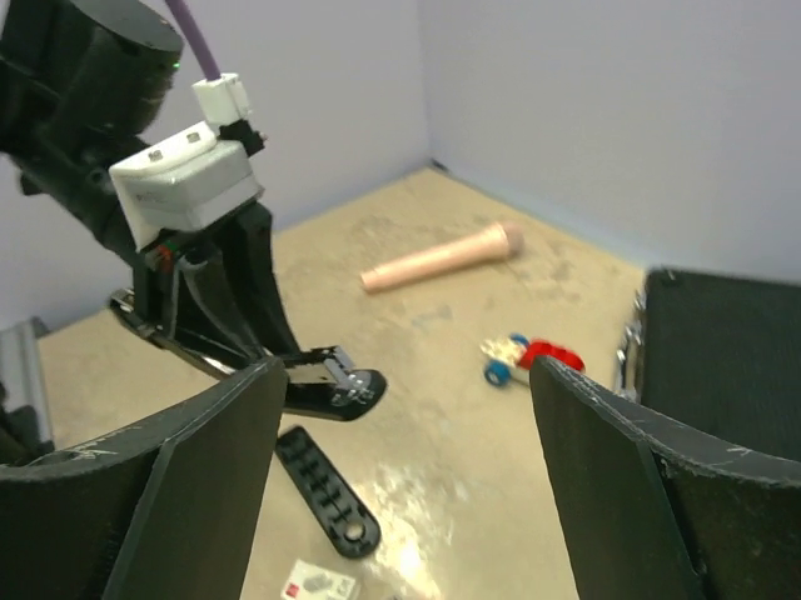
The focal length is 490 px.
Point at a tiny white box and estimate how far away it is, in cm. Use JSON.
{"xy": [309, 581], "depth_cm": 38.5}
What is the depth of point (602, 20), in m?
0.584
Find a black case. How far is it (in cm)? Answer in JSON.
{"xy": [716, 363], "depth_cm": 44.7}
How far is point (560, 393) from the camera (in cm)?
12.0
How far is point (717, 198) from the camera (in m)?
0.568
